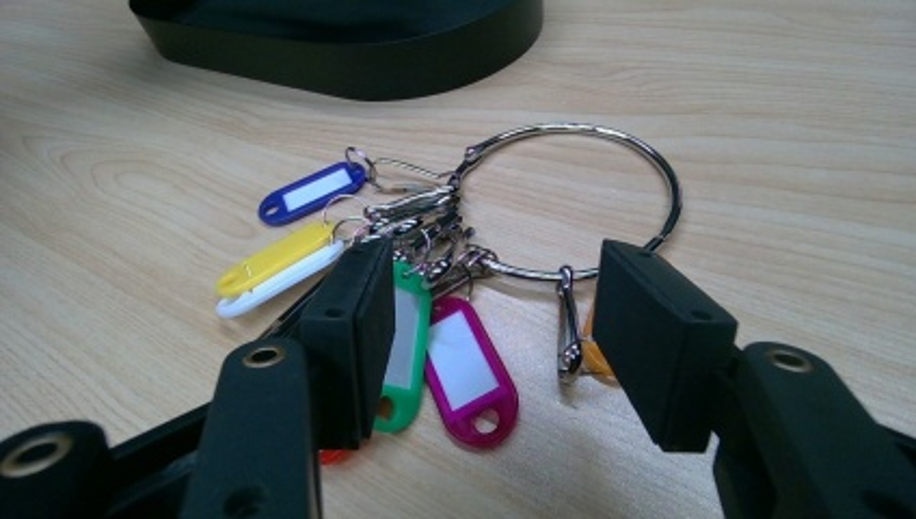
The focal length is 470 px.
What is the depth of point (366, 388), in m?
0.074
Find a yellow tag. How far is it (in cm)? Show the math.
Position in the image: (310, 238)
Edge pixels: (217, 291), (332, 226)
Span in pixels = √((332 − 217)² + (291 − 226)²) = 132 px
Actual span ≈ 4.6 cm
Distance from the camera = focal length × actual span / span in pixels = 470 × 4.6 / 132 = 16.4 cm
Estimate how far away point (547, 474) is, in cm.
11.8
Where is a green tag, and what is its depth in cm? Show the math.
Position in the image: (402, 390)
Edge pixels: (395, 430), (414, 276)
Span in pixels = √((414 − 395)² + (430 − 276)²) = 155 px
Actual span ≈ 4.4 cm
Distance from the camera = focal length × actual span / span in pixels = 470 × 4.4 / 155 = 13.3 cm
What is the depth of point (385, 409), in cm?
13.0
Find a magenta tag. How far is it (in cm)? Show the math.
Position in the image: (476, 394)
Edge pixels: (434, 300), (496, 443)
Span in pixels = √((496 − 434)² + (443 − 300)²) = 156 px
Actual span ≈ 4.7 cm
Distance from the camera = focal length × actual span / span in pixels = 470 × 4.7 / 156 = 14.2 cm
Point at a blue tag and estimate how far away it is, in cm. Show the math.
Position in the image: (301, 200)
Edge pixels: (260, 217), (364, 170)
Span in pixels = √((364 − 260)² + (217 − 170)²) = 114 px
Actual span ≈ 4.8 cm
Distance from the camera = focal length × actual span / span in pixels = 470 × 4.8 / 114 = 19.8 cm
